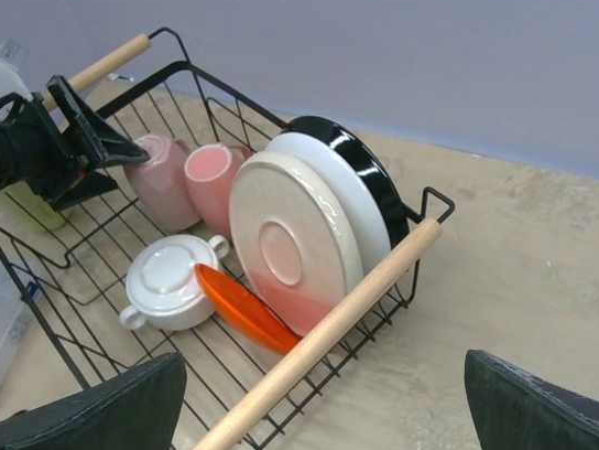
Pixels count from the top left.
Q: Am I, at my fingertips, closer than 40 cm to the cream plate at <290, 223>? Return a boolean.
A: true
Q: Are the gripper fingertips closer than 100 cm to the pink mug at <215, 162>? Return a boolean.
A: true
Q: I need the distance between the fingertips and the wooden handle at <341, 319>. Measure in cm.
A: 20
